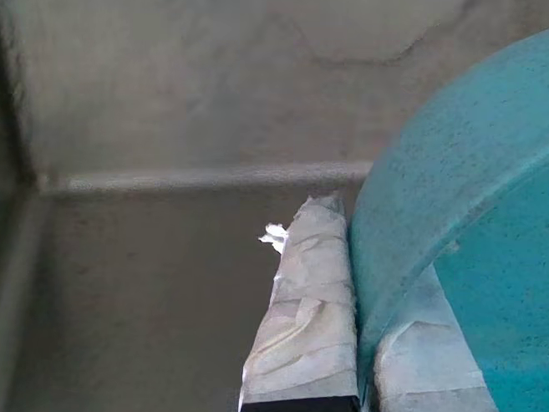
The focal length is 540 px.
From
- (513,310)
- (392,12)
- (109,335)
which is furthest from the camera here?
(392,12)

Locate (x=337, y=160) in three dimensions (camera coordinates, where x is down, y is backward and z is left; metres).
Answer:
(-0.034, -0.419, -0.050)

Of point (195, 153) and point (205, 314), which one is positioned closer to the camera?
point (205, 314)

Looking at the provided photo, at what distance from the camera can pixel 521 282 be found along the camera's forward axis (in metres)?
0.153

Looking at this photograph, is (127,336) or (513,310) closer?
(513,310)

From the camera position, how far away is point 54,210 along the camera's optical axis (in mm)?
348

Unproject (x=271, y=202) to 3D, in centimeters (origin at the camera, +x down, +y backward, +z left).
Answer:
(-0.2, -38.2, 0.0)

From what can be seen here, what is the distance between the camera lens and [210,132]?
0.385m

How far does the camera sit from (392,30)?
0.388 meters

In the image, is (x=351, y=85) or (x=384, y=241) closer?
(x=384, y=241)

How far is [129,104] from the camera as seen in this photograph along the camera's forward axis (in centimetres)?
36.5

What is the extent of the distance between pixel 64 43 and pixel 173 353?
201 mm

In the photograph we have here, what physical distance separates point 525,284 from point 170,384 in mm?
170

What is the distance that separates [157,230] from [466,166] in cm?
28.0

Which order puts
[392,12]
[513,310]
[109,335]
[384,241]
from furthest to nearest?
[392,12] → [109,335] → [513,310] → [384,241]

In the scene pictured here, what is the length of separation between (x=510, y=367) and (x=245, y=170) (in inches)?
10.53

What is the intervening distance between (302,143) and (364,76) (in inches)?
2.60

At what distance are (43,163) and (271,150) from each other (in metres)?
0.155

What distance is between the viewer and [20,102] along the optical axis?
34.9cm

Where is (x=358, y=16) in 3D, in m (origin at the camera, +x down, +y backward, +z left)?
(-0.129, -0.377, -0.058)

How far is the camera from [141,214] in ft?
1.167

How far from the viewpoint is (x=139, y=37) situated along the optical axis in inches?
13.76

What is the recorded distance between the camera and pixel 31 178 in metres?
0.357
